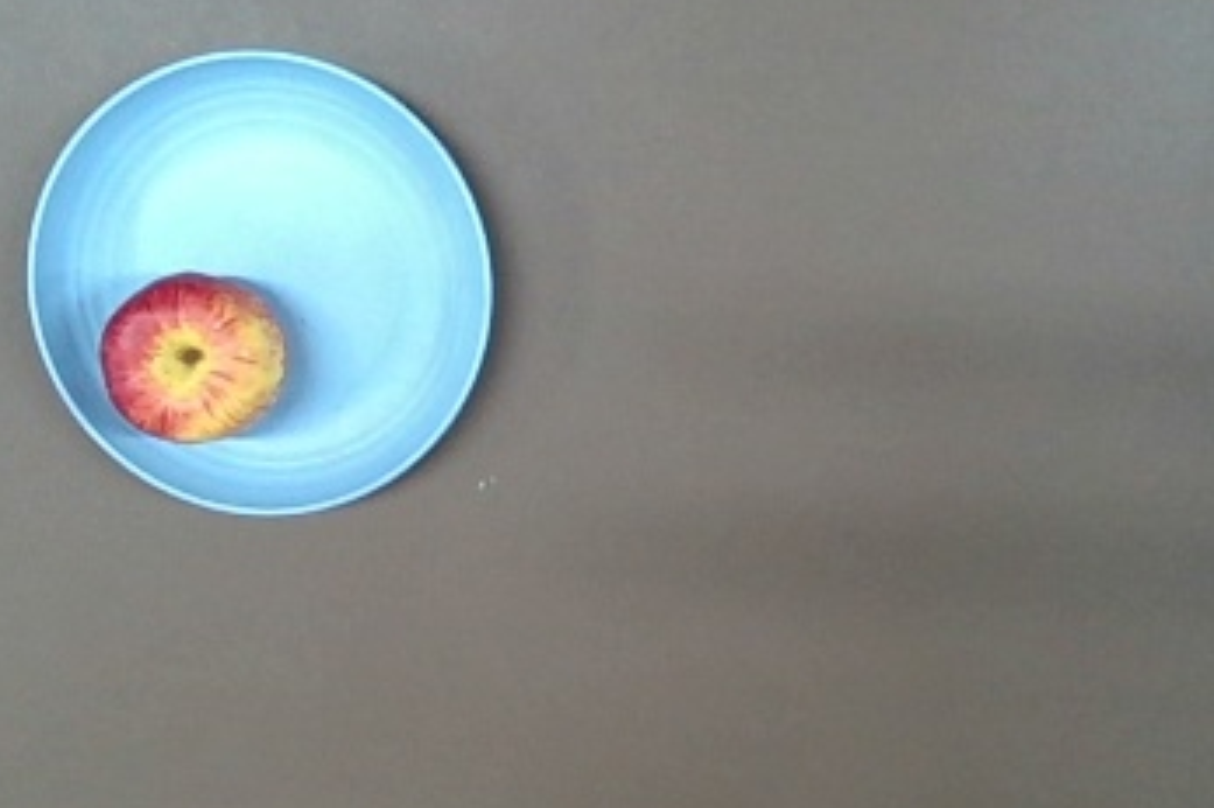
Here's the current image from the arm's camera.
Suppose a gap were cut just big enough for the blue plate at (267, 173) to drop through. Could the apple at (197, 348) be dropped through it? yes
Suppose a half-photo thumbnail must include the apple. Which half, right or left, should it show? left
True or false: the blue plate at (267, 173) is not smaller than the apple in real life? true
